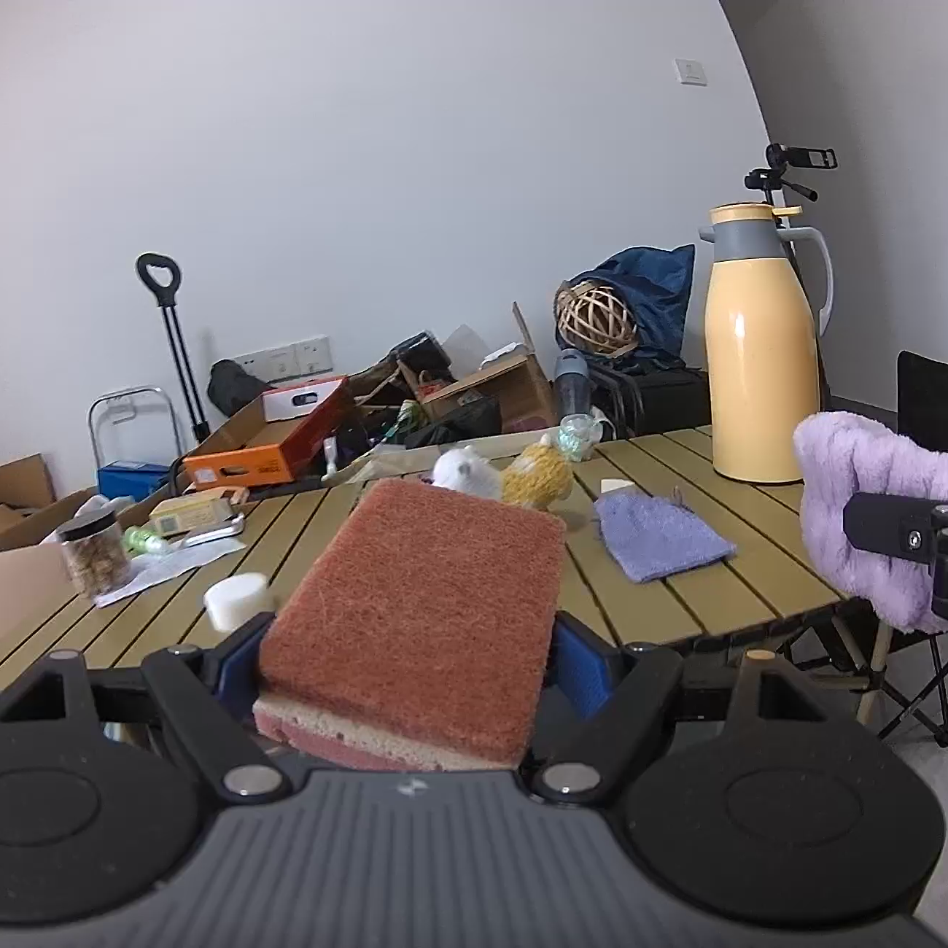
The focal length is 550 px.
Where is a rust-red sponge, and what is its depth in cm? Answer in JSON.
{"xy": [418, 613], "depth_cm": 13.9}
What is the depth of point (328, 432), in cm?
105.9
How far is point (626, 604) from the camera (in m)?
0.38
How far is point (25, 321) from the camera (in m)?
1.34
